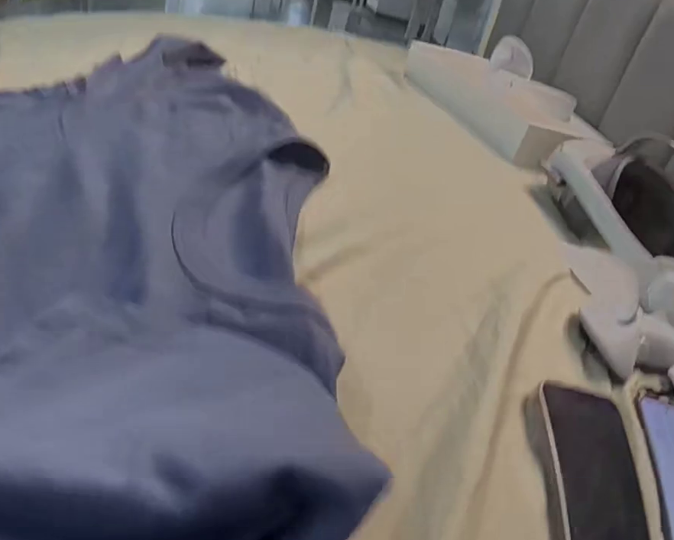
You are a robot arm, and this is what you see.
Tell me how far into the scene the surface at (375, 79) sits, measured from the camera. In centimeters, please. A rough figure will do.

Approximately 64 centimeters.

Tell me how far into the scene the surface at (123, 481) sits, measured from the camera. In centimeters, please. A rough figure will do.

Approximately 10 centimeters.

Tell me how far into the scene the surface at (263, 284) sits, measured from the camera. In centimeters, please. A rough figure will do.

Approximately 23 centimeters.

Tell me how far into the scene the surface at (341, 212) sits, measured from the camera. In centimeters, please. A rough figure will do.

Approximately 32 centimeters.

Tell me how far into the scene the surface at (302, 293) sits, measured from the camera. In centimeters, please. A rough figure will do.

Approximately 23 centimeters.

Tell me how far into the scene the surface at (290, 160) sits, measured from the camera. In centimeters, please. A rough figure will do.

Approximately 34 centimeters.

